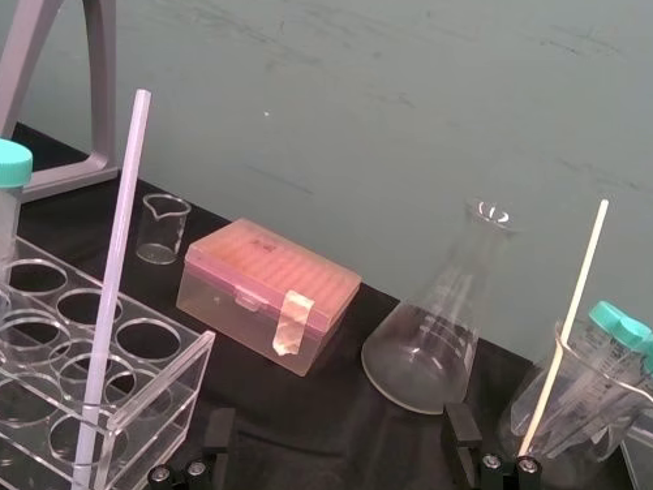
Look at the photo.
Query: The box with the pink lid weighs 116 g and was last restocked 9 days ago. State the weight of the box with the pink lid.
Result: 116 g
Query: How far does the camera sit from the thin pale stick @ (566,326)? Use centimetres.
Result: It's 36.3 centimeters away.
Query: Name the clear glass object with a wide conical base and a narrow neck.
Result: An Erlenmeyer flask
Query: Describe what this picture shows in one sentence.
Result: Lab equipment, including a clear tube rack, a small beaker, a pink-lidded box, a conical flask and a container of capped tubes, sits on a black surface against a grey-green wall.
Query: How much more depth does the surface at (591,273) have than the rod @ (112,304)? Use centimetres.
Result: It's 48.1 centimeters deeper.
